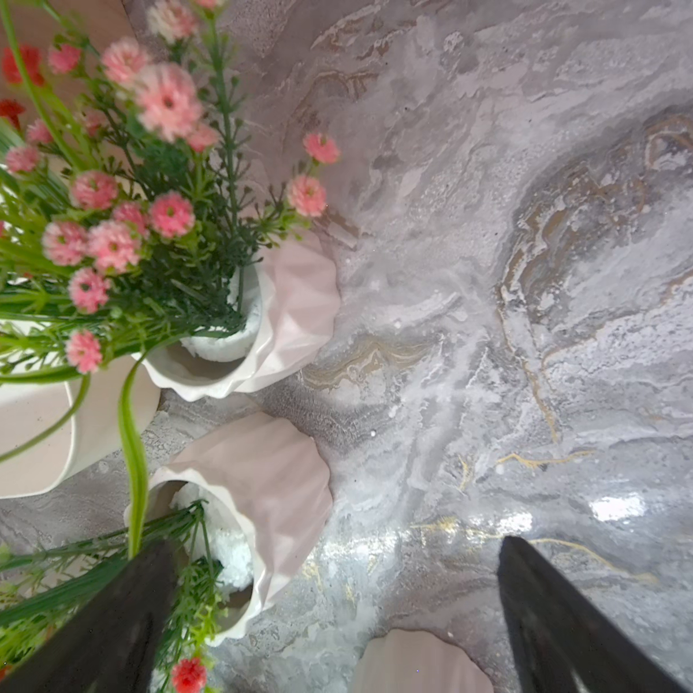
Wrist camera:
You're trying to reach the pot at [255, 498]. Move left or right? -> left
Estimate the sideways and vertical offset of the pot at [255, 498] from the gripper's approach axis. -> left 3.7cm, then down 5.8cm
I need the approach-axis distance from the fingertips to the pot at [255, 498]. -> 7.2cm
